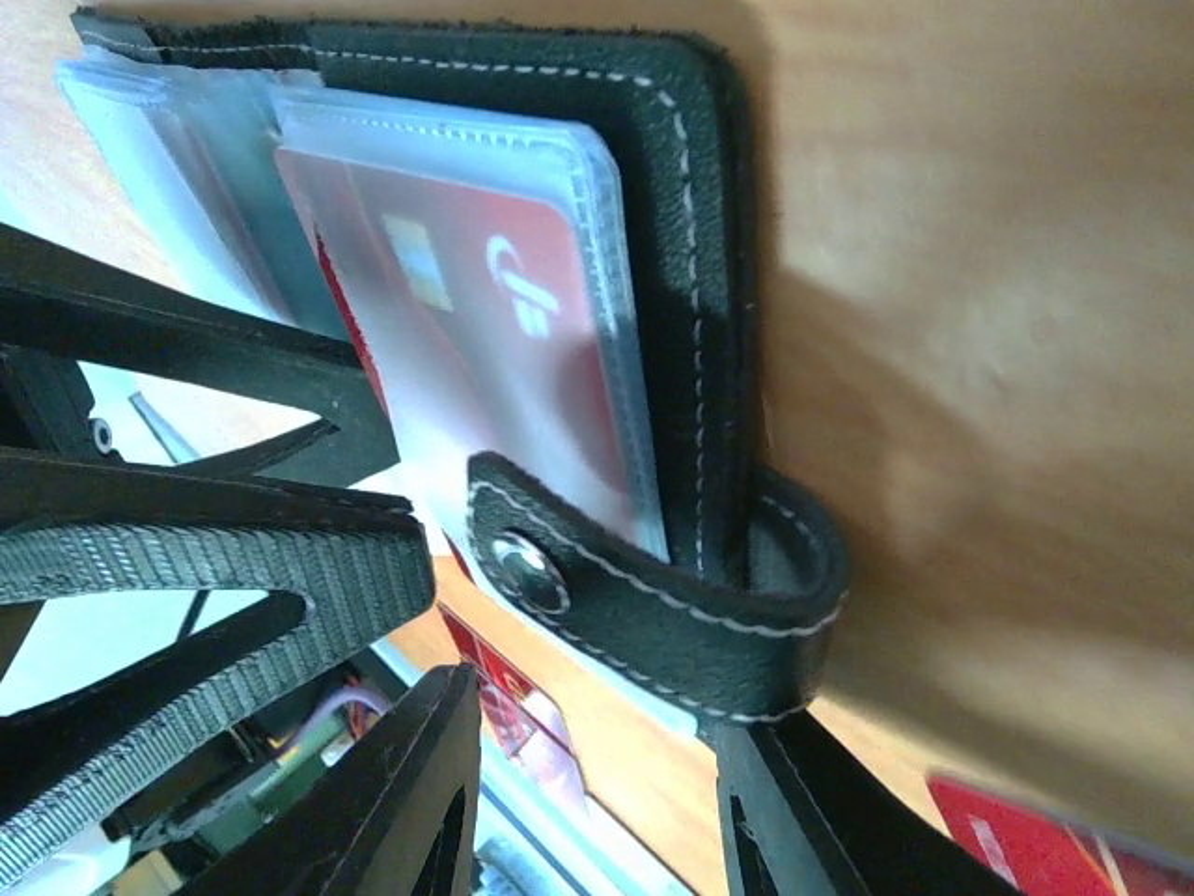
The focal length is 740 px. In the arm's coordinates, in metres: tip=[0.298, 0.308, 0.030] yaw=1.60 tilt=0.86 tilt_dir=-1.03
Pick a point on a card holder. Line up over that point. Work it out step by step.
Card holder: at (719, 630)
Where the gripper would land: (694, 608)
Error right in the picture ≈ 0.014 m
Error up in the picture ≈ 0.038 m (as if seen from straight overhead; perspective puts the point's pixel below the landing spot)
Picture right, in the arm's axes = (cos(yaw), sin(yaw)) = (cos(1.60), sin(1.60)) = (-0.029, 1.000)
Picture up, in the arm's axes = (-sin(yaw), cos(yaw)) = (-1.000, -0.029)
Move = error right · picture right + error up · picture up = 0.014 · (-0.029, 1.000) + 0.038 · (-1.000, -0.029) = (-0.038, 0.013) m
New position = tip + move = (0.298, 0.308) + (-0.038, 0.013) = (0.260, 0.321) m
Distance to move = √((-0.038)² + 0.013²) = 0.040 m
Lined up to begin with (within 0.02 m)? 0.040 ≥ 0.02, so no
